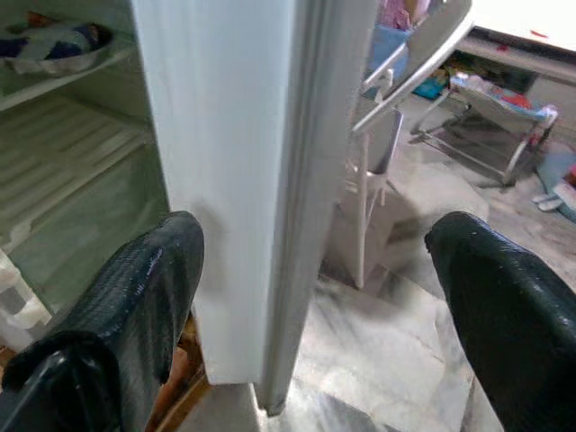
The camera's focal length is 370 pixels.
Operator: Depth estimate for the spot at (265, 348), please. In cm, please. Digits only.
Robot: 52.4
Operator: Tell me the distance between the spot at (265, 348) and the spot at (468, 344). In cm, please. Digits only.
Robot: 47.5
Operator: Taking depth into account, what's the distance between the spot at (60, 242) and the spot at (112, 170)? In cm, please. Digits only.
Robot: 15.0
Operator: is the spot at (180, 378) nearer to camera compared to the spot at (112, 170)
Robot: Nope.
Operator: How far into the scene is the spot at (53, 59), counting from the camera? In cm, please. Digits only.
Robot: 49.5
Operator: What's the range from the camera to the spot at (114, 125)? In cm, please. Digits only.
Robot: 74.2
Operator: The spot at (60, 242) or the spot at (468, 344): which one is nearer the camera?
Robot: spot at (468, 344)
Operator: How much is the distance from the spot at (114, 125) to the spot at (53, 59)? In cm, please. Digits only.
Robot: 25.2
